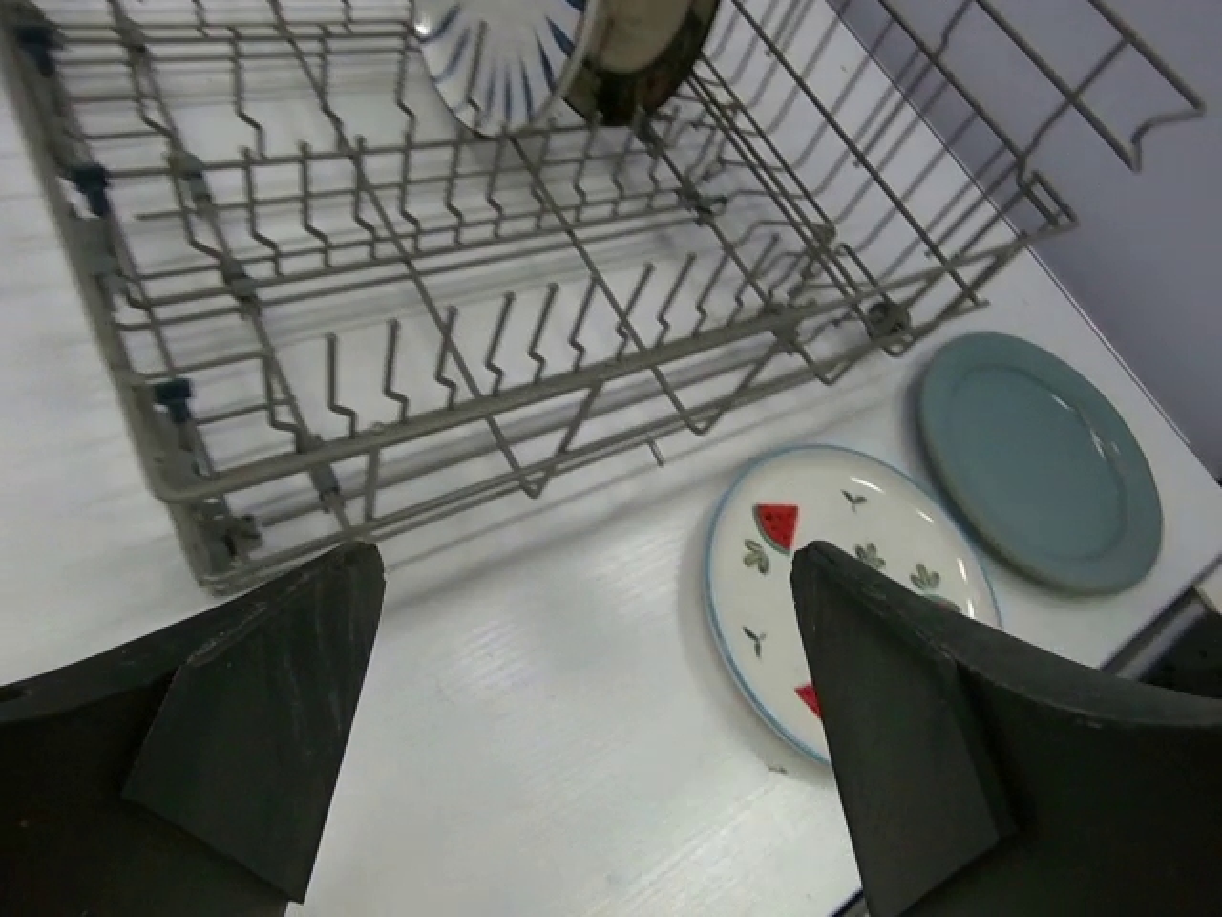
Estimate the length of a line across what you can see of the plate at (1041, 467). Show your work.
Actual size ≈ 21.5 cm
Opposite edges: (934, 359), (1147, 572)
Apparent size = √((1147 - 934)² + (572 - 359)²) = 301 px
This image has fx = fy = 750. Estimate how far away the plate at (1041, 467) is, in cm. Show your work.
Distance from the camera = focal length · actual size / apparent size = 750 · 21.5 / 301 = 53.6 cm
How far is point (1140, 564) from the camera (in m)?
0.535
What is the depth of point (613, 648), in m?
0.396
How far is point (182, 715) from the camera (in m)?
0.082
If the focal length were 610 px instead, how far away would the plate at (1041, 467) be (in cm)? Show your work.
Distance from the camera = focal length · actual size / apparent size = 610 · 21.5 / 301 = 43.6 cm
